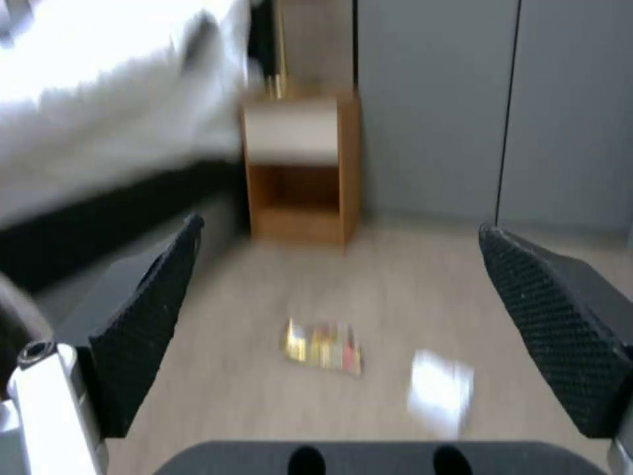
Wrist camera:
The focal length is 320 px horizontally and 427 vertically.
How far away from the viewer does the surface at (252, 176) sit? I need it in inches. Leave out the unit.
49.5

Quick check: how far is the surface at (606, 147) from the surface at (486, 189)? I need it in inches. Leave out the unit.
14.5

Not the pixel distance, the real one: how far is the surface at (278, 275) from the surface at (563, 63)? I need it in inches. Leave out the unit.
42.5

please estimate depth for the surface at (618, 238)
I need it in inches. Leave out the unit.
44.0

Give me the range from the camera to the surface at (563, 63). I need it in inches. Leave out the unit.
41.1

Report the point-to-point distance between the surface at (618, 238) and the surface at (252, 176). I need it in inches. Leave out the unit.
52.4

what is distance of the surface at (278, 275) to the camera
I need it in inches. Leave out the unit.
42.9

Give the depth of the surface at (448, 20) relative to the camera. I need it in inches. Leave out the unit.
44.3

